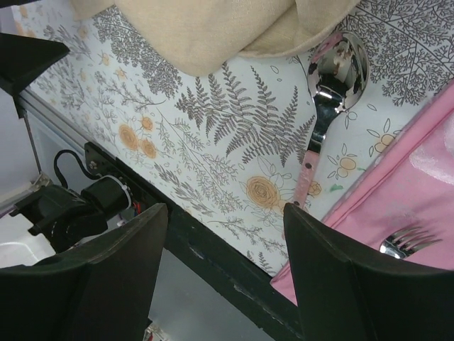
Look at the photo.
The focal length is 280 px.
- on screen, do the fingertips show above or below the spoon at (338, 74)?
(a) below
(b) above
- a
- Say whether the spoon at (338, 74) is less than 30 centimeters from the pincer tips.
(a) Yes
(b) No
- a
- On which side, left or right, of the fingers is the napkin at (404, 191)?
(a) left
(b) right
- b
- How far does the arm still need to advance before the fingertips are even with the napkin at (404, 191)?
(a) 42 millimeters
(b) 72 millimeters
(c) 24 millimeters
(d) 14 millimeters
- a
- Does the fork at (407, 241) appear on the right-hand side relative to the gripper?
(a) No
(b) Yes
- b
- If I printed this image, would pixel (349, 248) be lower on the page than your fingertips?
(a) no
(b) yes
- b
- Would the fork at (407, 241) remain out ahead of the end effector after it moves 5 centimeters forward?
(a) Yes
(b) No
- b
